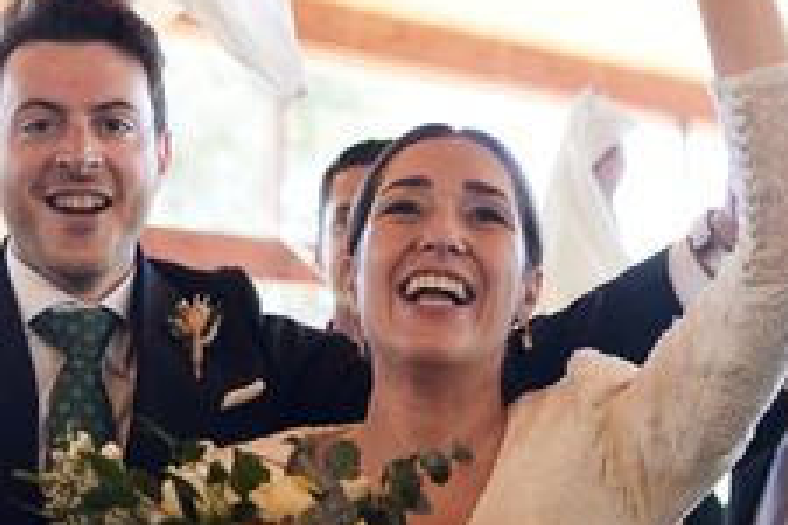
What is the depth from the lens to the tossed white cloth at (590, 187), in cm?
311.3
